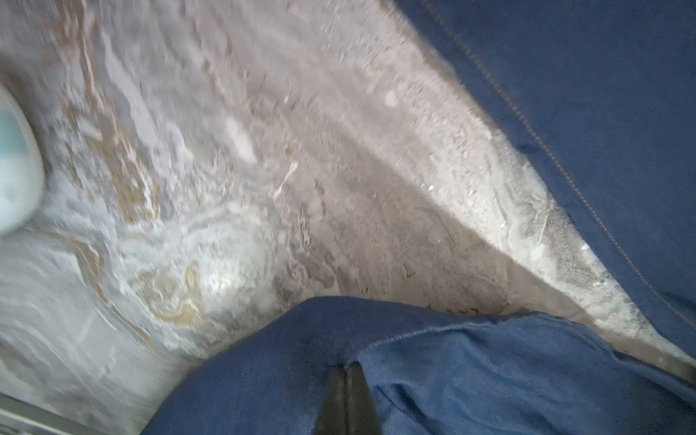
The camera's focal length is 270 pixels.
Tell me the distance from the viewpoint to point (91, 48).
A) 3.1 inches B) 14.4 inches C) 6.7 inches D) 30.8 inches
C
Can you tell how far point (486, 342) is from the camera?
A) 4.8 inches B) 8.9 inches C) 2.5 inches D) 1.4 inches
B
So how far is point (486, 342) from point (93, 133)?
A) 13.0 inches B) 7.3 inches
A
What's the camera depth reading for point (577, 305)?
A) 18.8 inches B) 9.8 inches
B
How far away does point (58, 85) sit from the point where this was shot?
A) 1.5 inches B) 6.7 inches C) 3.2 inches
B
